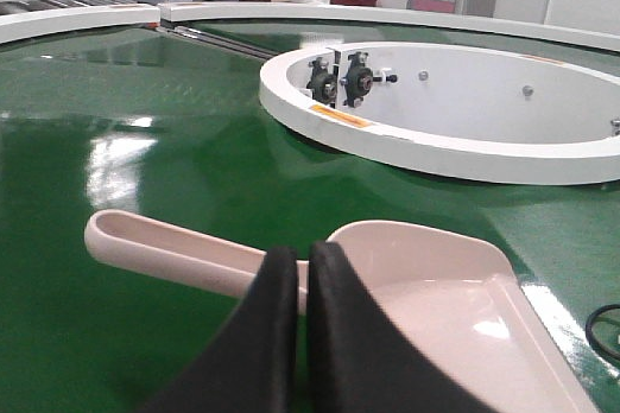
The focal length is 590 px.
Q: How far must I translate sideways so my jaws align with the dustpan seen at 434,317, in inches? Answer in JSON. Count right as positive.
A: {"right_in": 3.7}
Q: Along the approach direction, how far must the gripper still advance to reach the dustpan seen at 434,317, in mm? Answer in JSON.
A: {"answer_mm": 218}
